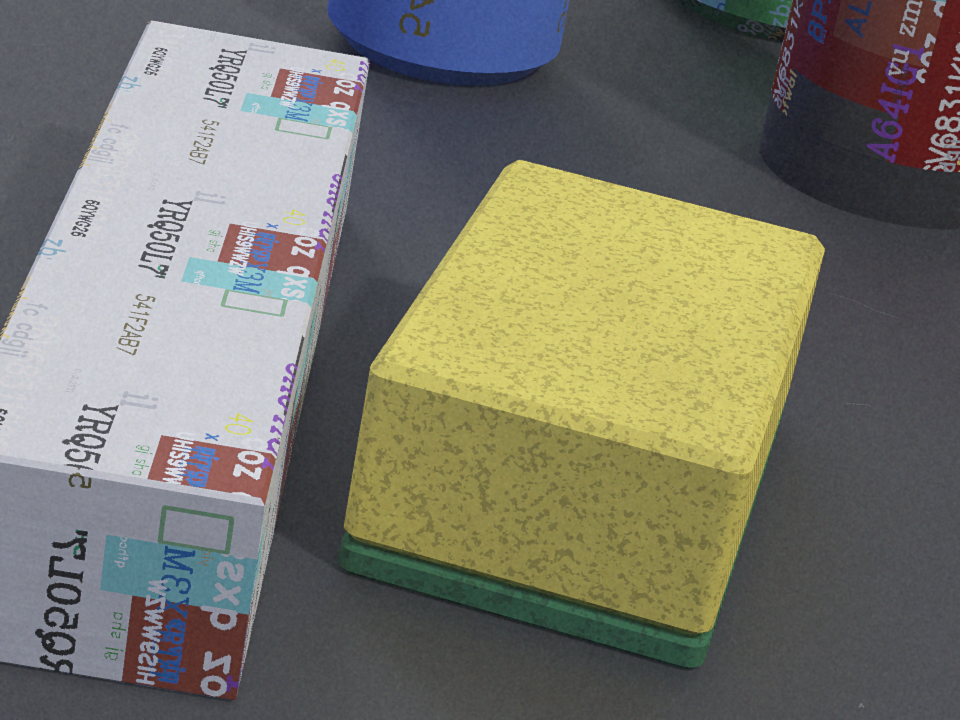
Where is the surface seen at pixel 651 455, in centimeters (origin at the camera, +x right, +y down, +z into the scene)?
(2.7, 1.5, 39.7)

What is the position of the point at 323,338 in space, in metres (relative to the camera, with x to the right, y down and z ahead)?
(-0.031, -0.004, 0.495)

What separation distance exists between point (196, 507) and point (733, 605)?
0.109 metres

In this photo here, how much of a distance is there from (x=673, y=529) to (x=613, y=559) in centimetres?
1.2

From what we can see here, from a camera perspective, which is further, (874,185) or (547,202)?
(874,185)

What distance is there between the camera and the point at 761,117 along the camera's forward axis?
0.642m

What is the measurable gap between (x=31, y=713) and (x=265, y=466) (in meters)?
0.051

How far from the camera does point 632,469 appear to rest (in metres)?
0.399

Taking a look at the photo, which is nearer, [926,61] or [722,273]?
[722,273]

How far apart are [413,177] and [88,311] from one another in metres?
0.172

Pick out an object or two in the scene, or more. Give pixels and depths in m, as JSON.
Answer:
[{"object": "box", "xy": [170, 359], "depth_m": 0.401}]

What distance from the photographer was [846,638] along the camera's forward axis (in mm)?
430

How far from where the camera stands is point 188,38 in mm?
524

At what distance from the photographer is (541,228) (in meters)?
0.460

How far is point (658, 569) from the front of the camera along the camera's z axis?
0.406m

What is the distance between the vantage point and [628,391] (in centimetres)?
40.9

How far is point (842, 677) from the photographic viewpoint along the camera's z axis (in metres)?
0.419

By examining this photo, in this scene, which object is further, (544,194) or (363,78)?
(363,78)
